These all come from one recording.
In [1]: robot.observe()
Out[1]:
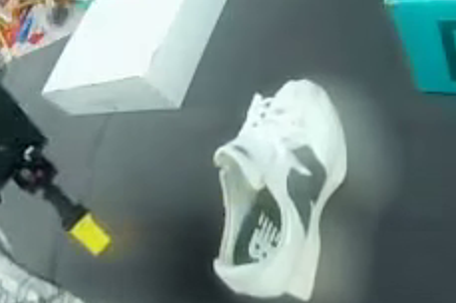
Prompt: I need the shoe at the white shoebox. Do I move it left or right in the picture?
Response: Left.

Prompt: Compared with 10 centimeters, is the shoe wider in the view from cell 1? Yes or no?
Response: Yes.

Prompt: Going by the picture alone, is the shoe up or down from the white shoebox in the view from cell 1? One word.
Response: Down.

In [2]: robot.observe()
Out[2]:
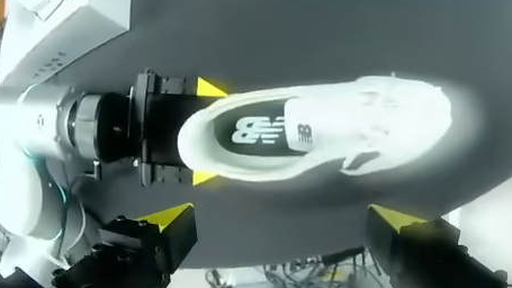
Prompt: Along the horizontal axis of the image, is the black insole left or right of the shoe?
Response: Left.

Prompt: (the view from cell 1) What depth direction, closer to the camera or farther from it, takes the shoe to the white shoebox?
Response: Farther.

